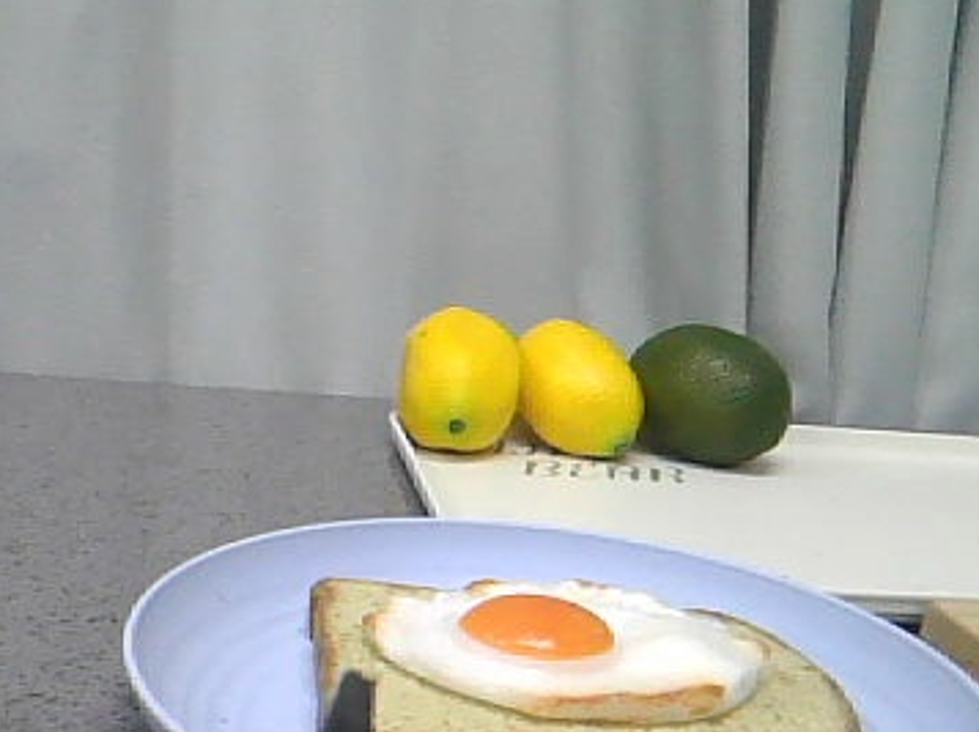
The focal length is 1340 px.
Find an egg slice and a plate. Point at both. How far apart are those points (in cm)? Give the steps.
Egg slice: at (582, 651), depth ≈ 34.9 cm
Plate: at (218, 651), depth ≈ 38.8 cm
Difference across the image ≈ 9.8 cm
Depth difference = 38.8 − 34.9 = 3.9 cm
Total distance = √(difference across the image² + depth difference²) = √(9.8² + 3.9²) = 10.5 cm
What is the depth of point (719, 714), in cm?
34.2
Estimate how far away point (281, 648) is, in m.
0.404
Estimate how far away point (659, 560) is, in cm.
45.0
